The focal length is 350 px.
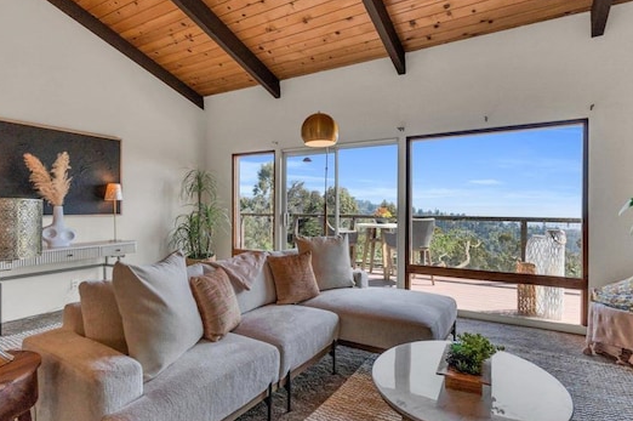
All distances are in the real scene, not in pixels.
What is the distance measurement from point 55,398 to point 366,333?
1790 millimetres

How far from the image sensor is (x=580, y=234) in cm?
340

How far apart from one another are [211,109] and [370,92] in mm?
2748

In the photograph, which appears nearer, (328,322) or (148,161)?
(328,322)

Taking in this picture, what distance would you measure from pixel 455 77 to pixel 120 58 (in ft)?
13.8

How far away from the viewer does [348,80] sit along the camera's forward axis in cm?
454

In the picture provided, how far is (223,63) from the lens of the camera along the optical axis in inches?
191

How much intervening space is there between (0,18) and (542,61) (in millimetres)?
5481

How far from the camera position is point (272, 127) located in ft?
17.0

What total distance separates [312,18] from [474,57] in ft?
5.96

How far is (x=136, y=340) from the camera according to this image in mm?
1681

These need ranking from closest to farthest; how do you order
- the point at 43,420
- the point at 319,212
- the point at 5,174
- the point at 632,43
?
the point at 43,420 → the point at 632,43 → the point at 5,174 → the point at 319,212

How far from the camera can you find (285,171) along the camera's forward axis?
5198 mm

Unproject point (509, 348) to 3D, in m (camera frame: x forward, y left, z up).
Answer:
(3.03, -1.69, -1.20)

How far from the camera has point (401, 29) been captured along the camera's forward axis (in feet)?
12.4

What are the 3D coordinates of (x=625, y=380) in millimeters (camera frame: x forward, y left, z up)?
(2419, -2180, -1197)

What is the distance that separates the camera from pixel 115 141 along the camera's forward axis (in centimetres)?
467

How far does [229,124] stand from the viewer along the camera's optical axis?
5587 mm

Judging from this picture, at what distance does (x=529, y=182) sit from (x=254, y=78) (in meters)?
3.61

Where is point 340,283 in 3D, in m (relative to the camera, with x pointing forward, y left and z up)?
(3.31, -0.23, -0.67)

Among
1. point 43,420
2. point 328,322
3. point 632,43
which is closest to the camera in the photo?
point 43,420

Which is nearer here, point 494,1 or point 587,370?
point 587,370

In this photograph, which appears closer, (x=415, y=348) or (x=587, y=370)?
(x=415, y=348)
